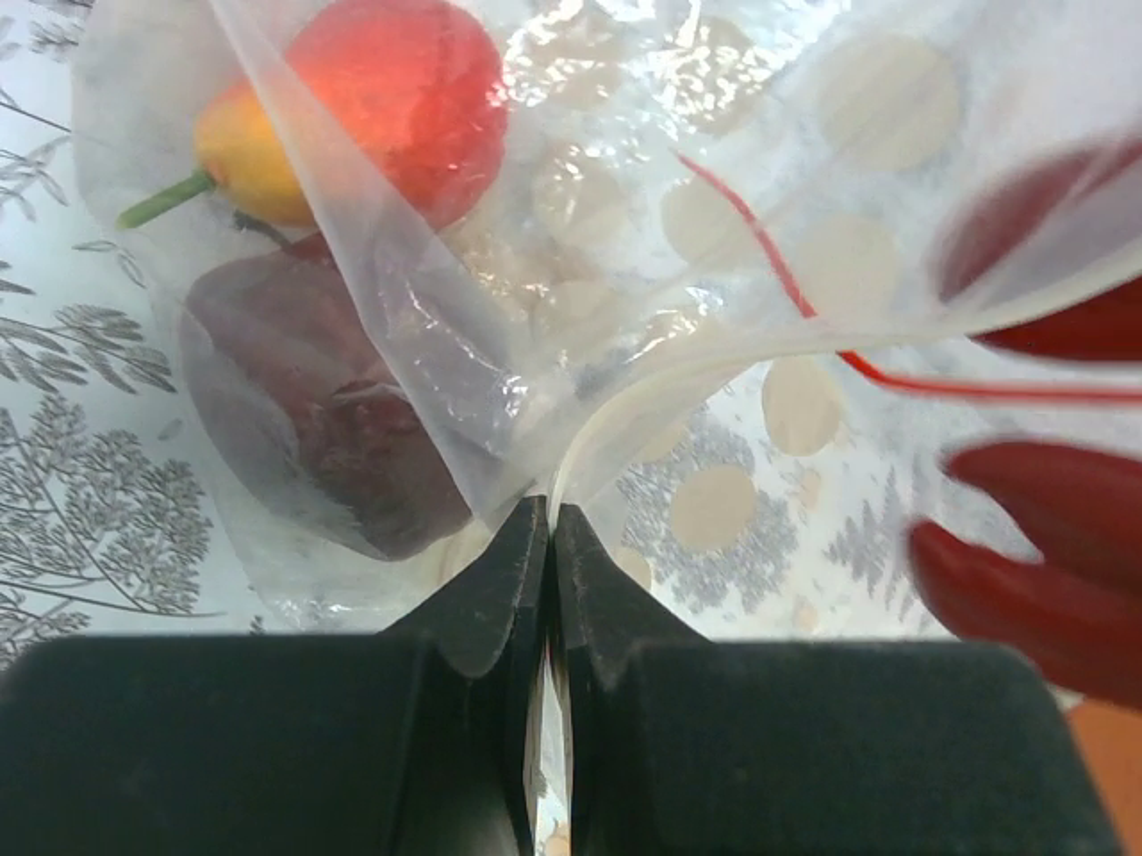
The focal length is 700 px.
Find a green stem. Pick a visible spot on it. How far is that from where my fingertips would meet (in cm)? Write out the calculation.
Where the fingertips would meet: pixel (550, 519), depth ~ 14.9 cm
Green stem: pixel (200, 182), depth ~ 19.4 cm
Forward = object depth - fingertip depth = 19.4 - 14.9 = 4.5 cm
Right of the fingertips ~ -9.8 cm
Down from the fingertips ~ -8.8 cm
Distance = sqrt(forward**2 + right**2 + down**2) = sqrt(4.5**2 + (-9.8)**2 + (-8.8)**2) = 13.9 cm
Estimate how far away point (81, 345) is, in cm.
18.8
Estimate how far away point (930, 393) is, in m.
0.323
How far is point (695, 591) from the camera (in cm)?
28.1
